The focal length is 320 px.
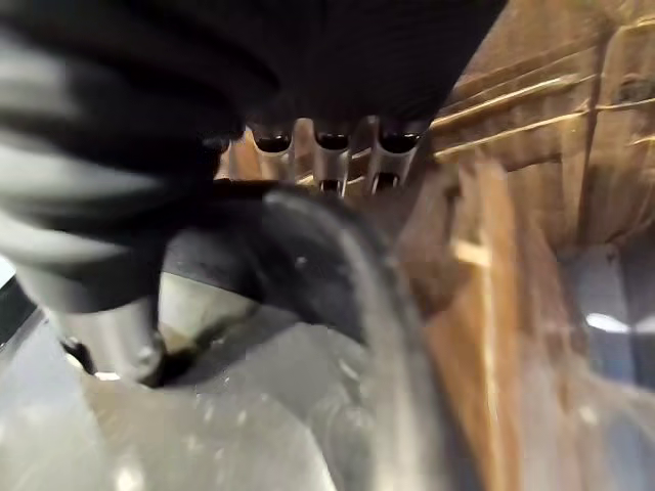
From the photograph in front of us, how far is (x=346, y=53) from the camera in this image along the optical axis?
0.064 meters

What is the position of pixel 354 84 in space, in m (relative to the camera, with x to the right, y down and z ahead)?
(0.010, -0.041, 0.075)

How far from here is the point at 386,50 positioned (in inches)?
2.55

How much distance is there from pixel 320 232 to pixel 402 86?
4.1cm

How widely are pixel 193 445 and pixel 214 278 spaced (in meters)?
0.057

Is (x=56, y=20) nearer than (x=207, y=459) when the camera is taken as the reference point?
Yes

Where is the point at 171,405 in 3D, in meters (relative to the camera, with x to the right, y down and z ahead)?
(-0.052, 0.053, 0.119)

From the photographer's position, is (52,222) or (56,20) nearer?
(56,20)

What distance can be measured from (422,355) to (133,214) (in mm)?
65

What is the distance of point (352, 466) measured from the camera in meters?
0.097

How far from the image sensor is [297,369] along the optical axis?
0.384 ft

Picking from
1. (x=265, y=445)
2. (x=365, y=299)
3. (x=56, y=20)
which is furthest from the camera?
(x=265, y=445)

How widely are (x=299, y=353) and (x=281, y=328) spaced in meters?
0.011

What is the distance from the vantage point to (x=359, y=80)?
0.241ft

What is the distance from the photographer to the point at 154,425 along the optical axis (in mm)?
118

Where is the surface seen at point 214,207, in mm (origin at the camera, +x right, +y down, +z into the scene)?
(-26, -14, 86)

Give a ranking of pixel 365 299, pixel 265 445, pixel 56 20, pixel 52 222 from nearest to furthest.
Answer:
pixel 56 20 < pixel 52 222 < pixel 365 299 < pixel 265 445

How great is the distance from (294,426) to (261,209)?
7.3cm

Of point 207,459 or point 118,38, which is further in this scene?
point 207,459

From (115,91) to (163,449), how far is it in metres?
0.114

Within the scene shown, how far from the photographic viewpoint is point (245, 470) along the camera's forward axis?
10.2 cm

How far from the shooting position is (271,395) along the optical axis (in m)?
0.114

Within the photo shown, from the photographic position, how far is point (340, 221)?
0.088 m
